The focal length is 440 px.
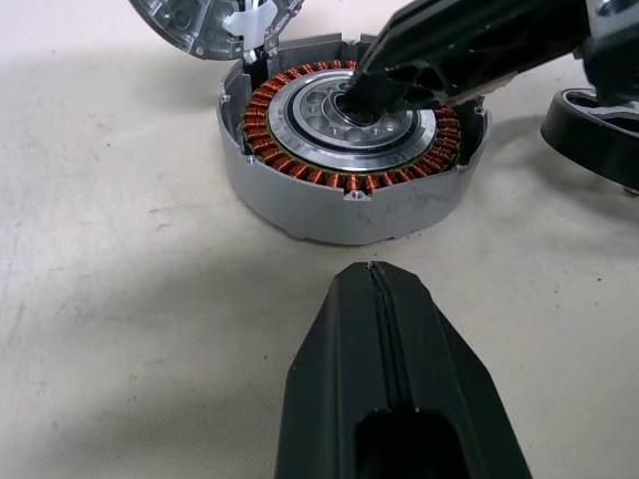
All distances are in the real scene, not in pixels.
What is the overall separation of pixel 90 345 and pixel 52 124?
0.345 feet

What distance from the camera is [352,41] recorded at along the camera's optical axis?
185 millimetres

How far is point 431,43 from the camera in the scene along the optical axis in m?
0.116

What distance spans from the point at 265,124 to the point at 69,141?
8.1cm

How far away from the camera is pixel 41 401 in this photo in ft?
0.362

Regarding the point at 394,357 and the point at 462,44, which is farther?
the point at 462,44

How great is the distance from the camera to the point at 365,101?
150 millimetres

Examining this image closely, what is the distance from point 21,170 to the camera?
0.162 metres

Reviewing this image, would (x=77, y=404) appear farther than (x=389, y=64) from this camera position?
No

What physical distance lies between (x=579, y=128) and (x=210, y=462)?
151mm

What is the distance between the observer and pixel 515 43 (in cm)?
10.7

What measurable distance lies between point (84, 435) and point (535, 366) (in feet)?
0.386

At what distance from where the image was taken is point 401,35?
12.6 cm

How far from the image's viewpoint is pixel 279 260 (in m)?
0.141

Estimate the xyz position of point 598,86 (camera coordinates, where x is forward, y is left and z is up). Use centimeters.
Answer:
(8.2, -5.4, 3.0)

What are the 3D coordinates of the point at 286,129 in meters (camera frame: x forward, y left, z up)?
(0.150, 0.011, 0.038)

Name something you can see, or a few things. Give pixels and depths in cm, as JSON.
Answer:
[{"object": "spoked rotor", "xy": [620, 143], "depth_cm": 13.6}]

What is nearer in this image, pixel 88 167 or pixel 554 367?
pixel 554 367
